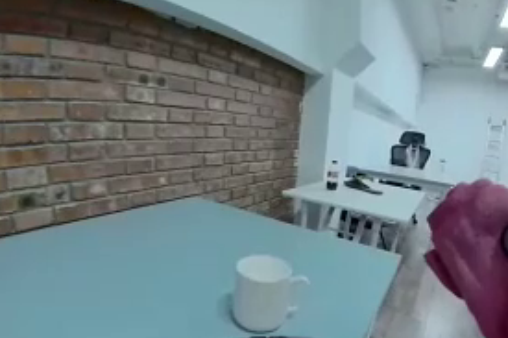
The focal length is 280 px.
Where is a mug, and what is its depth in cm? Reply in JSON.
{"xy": [263, 292], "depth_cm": 36.7}
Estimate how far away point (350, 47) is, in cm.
145.0
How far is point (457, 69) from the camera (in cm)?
445.7
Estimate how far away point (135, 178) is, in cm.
90.0
